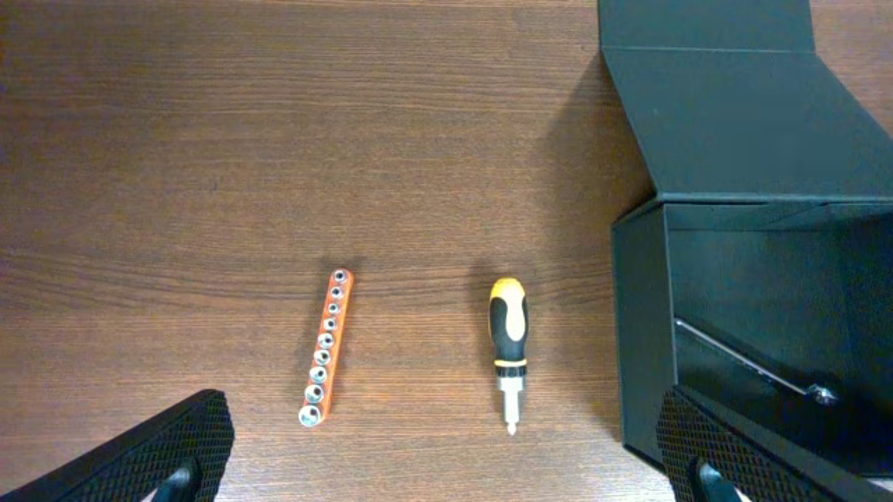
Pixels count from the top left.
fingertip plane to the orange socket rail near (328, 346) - 21.0 cm.
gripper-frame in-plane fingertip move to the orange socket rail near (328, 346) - 9.2 cm left, 14.6 cm down.
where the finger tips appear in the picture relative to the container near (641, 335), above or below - Below.
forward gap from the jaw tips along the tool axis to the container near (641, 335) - 20.1 cm.
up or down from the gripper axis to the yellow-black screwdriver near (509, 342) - Down.
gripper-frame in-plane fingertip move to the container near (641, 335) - 14.2 cm right, 12.9 cm down.
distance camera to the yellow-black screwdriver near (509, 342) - 34.2 cm.
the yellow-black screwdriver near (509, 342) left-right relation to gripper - Right.
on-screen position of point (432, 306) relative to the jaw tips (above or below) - Above.
